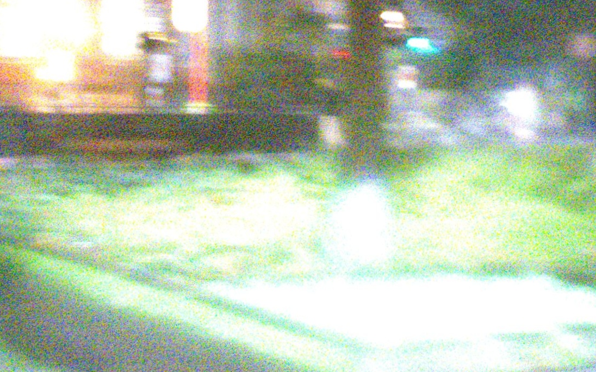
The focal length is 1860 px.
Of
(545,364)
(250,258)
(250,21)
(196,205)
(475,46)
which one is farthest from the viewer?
(475,46)

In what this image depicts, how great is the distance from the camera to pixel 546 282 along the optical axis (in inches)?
507

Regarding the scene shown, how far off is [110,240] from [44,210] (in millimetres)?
1248

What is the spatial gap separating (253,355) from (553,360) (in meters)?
1.62

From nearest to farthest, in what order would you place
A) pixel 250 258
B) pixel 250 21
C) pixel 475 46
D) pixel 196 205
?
pixel 250 258 < pixel 196 205 < pixel 250 21 < pixel 475 46

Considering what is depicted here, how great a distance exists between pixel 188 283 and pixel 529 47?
57013 millimetres

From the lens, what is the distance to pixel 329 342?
10.0 m

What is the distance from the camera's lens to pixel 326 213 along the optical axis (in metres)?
13.8

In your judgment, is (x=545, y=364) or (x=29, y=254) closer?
(x=545, y=364)

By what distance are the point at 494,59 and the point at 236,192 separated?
54982 millimetres

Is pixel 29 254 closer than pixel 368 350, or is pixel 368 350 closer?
pixel 368 350

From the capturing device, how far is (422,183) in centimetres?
1576

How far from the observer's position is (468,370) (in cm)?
942

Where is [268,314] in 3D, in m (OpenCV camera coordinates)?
(-0.17, 0.73, 10.79)

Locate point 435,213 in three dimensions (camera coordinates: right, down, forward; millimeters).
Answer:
(1056, 207, 14319)

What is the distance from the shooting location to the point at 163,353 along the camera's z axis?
1010cm

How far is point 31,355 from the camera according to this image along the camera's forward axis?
1006cm

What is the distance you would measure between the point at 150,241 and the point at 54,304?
119 cm

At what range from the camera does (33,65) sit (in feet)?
197

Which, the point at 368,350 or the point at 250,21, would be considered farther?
the point at 250,21

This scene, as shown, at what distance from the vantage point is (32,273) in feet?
44.3

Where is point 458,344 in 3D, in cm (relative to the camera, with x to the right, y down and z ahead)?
(84, 82, 975)

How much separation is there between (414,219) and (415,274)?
4.21ft
